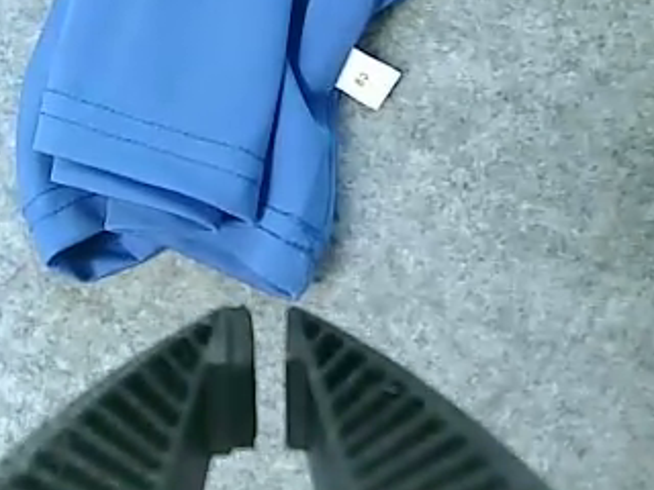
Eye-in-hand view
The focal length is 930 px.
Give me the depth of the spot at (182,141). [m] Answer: Approx. 0.212 m.
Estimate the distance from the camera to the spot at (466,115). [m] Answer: Approx. 0.232 m.
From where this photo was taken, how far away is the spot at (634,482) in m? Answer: Approx. 0.247 m.
